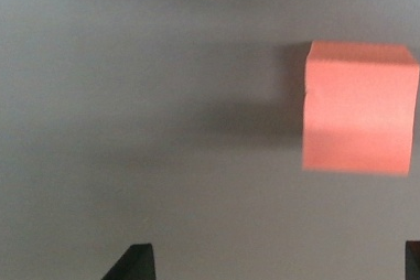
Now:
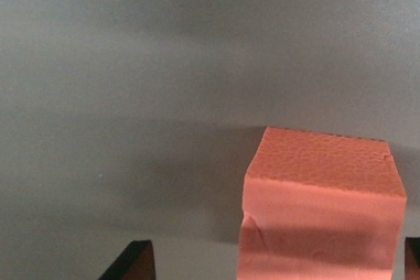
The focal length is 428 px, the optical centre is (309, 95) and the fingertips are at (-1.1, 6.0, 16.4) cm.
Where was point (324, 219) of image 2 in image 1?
[363, 85]
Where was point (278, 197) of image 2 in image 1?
[330, 72]
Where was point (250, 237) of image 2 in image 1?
[312, 102]
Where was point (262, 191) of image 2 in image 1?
[319, 69]
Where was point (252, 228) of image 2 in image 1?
[313, 96]
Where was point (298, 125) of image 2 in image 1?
[336, 38]
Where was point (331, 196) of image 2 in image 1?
[367, 69]
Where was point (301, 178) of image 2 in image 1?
[345, 60]
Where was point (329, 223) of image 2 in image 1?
[368, 87]
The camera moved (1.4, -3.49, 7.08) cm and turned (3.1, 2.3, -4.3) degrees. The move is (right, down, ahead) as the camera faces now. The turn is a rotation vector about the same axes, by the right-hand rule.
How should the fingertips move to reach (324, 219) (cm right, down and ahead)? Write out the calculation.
In image 1: (363, 85)
Lens distortion: small
With the camera's turn undone = (363, 85) rotated by (-3.1, -2.3, 4.3) degrees = (345, 112)
Shift in y = 112 - 219 = -107 px
Pixels from centre = 112 - 95 = 17 px
Depth = (focal length * move down - pixels from centre * move ahead) / shift = (428 * (-3.49) - 17 * 7.08) / (-107) = (-1493.72 - 120.36) / (-107) = -1614.08 / (-107) = 15.1 cm
Right of the camera = (x - centre x) * depth / focal length = (324 - 309) * 15.1 / 428 = 0.5 cm
Down from the camera = (y - centre y) * depth / focal length = (219 - 95) * 15.1 / 428 = 4.4 cm
Offset = (right, down, depth) - fingertips = (0.5, 4.4, 15.1) - (-1.1, 6.0, 16.4) = (1.6, -1.6, -1.3) cm
Between the fingers? maybe
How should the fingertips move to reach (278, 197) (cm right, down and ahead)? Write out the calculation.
In image 1: (330, 72)
Lens distortion: small
With the camera's turn undone = (330, 72) rotated by (-3.1, -2.3, 4.3) degrees = (314, 96)
Shift in y = 96 - 197 = -101 px
Pixels from centre = 96 - 95 = 1 px
Depth = (focal length * move down - pixels from centre * move ahead) / shift = (428 * (-3.49) - 1 * 7.08) / (-101) = (-1493.72 - 7.08) / (-101) = -1500.8 / (-101) = 14.9 cm
Right of the camera = (x - centre x) * depth / focal length = (278 - 309) * 14.9 / 428 = -1.1 cm
Down from the camera = (y - centre y) * depth / focal length = (197 - 95) * 14.9 / 428 = 3.6 cm
Offset = (right, down, depth) - fingertips = (-1.1, 3.6, 14.9) - (-1.1, 6.0, 16.4) = (0.0, -2.4, -1.5) cm
Between the fingers? no
